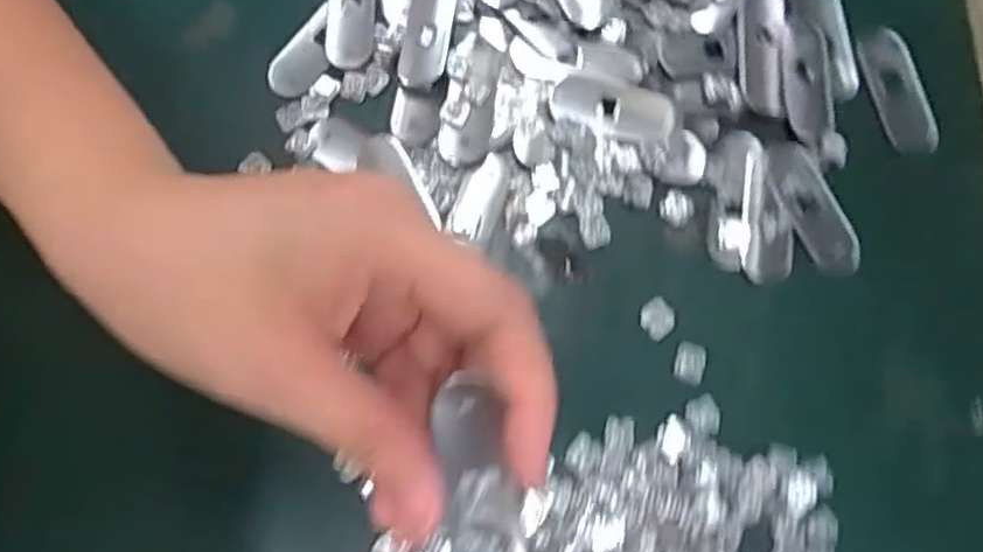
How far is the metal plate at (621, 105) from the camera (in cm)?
30.2
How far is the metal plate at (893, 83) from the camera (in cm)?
30.6
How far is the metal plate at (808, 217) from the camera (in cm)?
29.5
